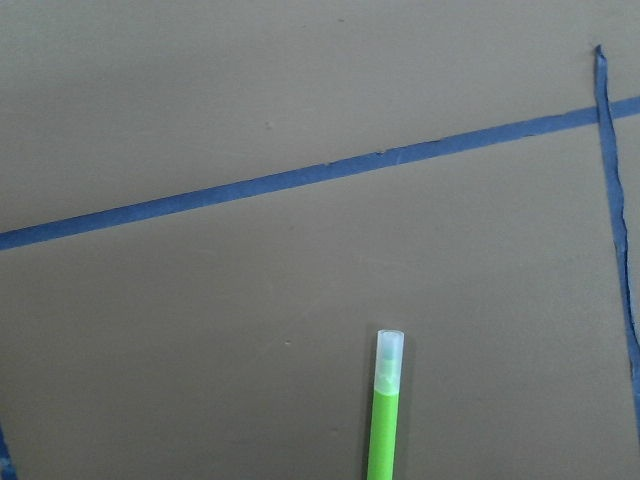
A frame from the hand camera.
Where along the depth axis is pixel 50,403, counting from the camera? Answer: About 28.7 cm
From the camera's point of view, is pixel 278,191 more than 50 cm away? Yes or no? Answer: No
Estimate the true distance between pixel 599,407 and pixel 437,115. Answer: About 21.3 cm
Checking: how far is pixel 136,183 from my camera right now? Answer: About 27.5 cm
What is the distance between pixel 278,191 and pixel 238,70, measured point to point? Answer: About 7.3 cm
